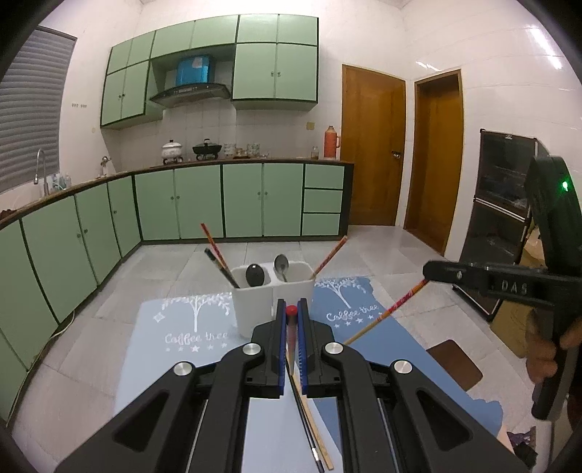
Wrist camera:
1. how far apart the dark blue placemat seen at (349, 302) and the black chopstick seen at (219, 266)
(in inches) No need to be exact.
13 inches
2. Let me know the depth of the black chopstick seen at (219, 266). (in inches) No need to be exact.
12 inches
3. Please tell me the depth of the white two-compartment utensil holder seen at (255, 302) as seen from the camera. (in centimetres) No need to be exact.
36 centimetres
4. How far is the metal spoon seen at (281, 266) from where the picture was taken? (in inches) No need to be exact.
16 inches
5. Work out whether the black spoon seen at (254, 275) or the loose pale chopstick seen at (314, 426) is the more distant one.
the black spoon
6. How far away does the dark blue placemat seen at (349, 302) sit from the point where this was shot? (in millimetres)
509 millimetres
